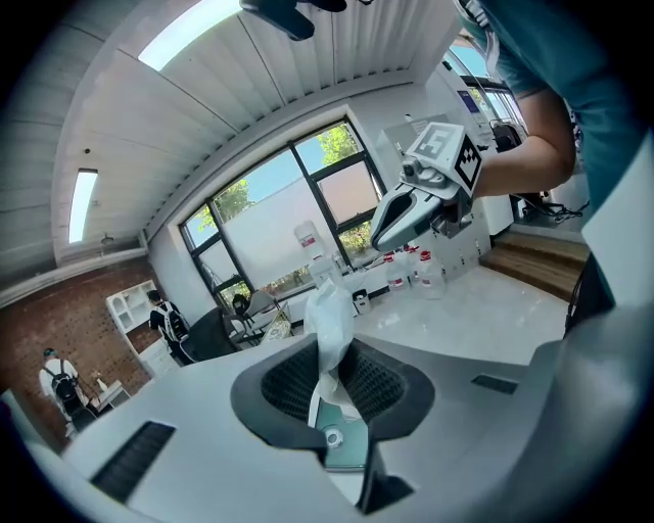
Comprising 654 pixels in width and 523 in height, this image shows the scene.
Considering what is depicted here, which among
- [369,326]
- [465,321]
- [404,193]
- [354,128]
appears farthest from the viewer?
[354,128]

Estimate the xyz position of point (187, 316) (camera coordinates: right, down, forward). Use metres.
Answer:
(-3.282, 1.336, 2.759)

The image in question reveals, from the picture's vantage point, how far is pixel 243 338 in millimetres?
2603

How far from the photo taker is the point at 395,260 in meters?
2.08

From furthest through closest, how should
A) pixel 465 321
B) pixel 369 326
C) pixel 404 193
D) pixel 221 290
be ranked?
pixel 221 290, pixel 369 326, pixel 465 321, pixel 404 193

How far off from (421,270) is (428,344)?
837mm

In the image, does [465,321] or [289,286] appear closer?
[465,321]

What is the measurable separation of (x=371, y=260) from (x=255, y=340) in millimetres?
2572

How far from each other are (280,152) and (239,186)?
0.96m

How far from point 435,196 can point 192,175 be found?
334.3 cm

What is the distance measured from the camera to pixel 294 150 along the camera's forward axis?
7.339 ft

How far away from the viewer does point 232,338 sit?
210.5 cm

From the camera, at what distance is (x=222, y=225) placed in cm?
260.3

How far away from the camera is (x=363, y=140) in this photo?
82.35 inches

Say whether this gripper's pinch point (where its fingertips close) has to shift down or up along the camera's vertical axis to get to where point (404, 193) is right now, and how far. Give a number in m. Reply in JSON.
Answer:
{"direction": "up", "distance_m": 0.150}

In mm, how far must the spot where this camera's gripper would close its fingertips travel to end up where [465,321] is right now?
1771

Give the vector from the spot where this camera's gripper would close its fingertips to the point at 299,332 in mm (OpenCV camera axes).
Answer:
(-442, 1092, 2148)

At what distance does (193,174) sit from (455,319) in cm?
419.9

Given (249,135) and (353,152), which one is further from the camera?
(353,152)

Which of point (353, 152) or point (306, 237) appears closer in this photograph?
point (306, 237)

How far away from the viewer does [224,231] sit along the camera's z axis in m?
2.63

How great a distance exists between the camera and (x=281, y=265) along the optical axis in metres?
2.72

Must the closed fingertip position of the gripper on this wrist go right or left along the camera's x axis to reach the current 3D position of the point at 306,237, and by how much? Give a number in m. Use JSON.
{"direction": "left", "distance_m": 0.287}

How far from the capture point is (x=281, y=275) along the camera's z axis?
2.77 m

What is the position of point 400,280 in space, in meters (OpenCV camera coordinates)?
(1.001, 0.293, 2.014)

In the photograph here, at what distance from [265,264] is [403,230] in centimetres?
284.8

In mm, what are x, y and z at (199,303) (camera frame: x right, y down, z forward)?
(-2734, 957, 2682)
